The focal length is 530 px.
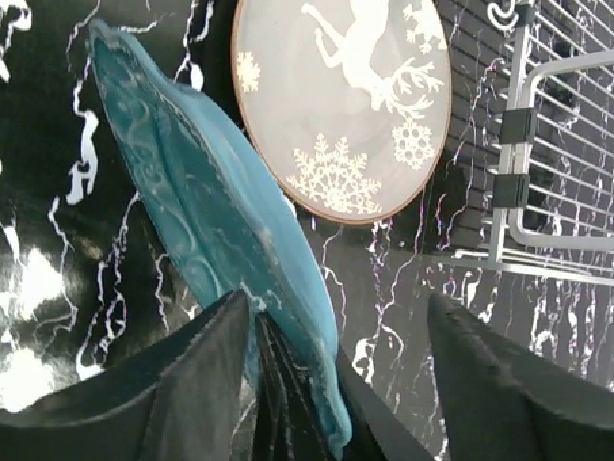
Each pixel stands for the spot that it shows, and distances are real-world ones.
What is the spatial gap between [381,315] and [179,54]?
0.265 meters

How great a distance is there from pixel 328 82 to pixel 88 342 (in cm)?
23.4

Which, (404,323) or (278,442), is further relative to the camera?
(404,323)

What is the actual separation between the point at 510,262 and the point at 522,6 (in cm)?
23.0

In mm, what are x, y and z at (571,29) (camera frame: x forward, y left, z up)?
(625, -326, 249)

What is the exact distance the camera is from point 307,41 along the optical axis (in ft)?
1.209

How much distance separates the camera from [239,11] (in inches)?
12.55

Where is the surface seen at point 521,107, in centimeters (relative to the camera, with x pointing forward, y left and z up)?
(44.4, -18.6, 10.6)

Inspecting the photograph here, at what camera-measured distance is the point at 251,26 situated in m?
0.330

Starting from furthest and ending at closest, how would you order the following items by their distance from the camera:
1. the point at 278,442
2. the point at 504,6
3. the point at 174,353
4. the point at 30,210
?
the point at 504,6 → the point at 30,210 → the point at 278,442 → the point at 174,353

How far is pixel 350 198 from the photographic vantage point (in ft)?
1.295

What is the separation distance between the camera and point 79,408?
68 millimetres

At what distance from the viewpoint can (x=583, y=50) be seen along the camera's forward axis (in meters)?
0.618

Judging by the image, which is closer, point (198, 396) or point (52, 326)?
point (198, 396)

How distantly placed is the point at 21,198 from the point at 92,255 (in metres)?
0.048

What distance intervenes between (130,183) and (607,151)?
2.189 ft

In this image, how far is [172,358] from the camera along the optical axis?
0.306ft

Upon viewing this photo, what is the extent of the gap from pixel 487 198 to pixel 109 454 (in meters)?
0.531

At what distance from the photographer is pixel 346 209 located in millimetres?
389

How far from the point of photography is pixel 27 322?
294mm

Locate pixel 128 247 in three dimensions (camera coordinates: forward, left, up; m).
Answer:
(0.324, 0.106, -0.010)

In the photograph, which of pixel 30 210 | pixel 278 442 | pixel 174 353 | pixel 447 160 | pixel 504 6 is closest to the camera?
pixel 174 353
